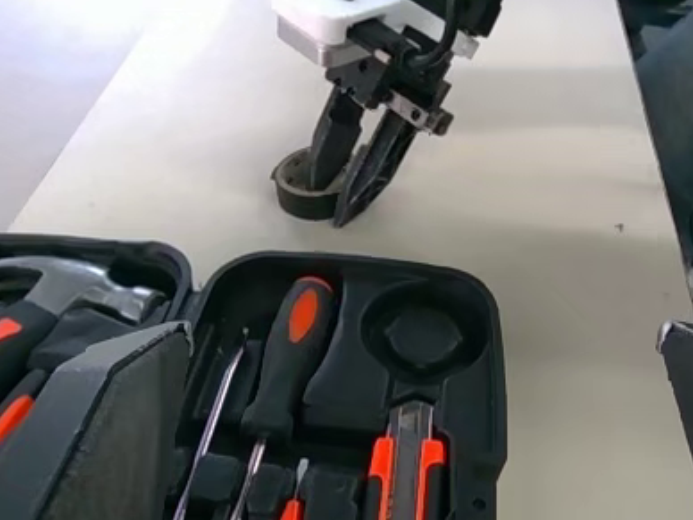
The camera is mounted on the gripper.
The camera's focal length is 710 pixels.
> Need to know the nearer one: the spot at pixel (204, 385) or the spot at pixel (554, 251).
The spot at pixel (204, 385), it seems.
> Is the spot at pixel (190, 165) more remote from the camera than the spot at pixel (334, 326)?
Yes.
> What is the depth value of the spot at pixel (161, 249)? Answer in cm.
Depth: 34.9 centimetres.
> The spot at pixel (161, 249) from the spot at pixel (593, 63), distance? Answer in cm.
Straight line: 33.5 centimetres.
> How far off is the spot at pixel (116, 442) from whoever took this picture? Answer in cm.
Roughly 7.5 centimetres from the viewpoint.
